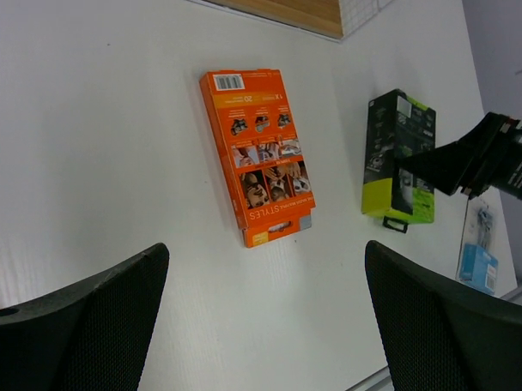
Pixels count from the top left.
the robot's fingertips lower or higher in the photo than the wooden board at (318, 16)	Lower.
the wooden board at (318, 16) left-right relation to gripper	Right.
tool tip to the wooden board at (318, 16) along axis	42.9 centimetres.
